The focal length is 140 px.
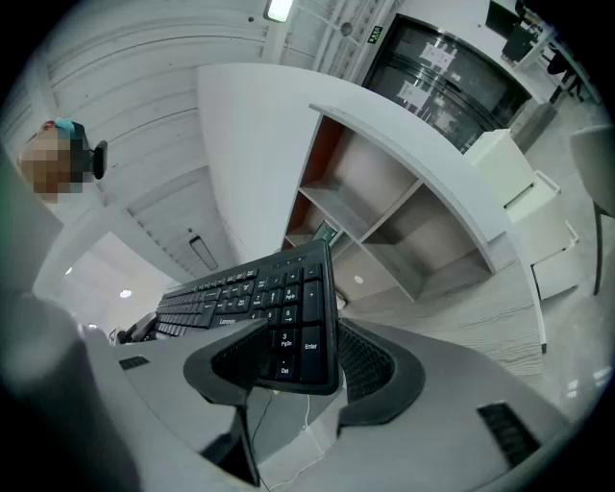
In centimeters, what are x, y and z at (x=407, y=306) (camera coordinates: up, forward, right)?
(-16.0, 32.0, 26.1)

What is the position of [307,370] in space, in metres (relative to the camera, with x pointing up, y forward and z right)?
(-0.086, 0.081, 0.000)

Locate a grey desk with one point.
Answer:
(461, 307)

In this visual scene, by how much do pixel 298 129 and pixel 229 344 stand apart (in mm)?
393

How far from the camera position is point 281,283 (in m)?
0.130

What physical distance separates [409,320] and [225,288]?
1.235 feet

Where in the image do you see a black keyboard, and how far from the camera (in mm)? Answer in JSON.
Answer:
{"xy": [241, 293], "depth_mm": 137}

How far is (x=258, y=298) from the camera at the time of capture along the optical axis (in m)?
0.128

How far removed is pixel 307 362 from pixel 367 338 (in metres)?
0.048

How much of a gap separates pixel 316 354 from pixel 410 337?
0.204 ft

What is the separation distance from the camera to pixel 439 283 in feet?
0.886

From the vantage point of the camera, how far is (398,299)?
37.5cm

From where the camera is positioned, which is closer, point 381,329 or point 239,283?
point 381,329

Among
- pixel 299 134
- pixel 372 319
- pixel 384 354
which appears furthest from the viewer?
pixel 372 319

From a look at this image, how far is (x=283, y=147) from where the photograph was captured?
0.354 meters

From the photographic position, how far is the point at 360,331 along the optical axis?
0.080 meters

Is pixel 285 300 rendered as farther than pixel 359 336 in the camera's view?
Yes

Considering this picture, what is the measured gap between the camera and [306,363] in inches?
3.34

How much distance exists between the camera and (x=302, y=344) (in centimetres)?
9.5
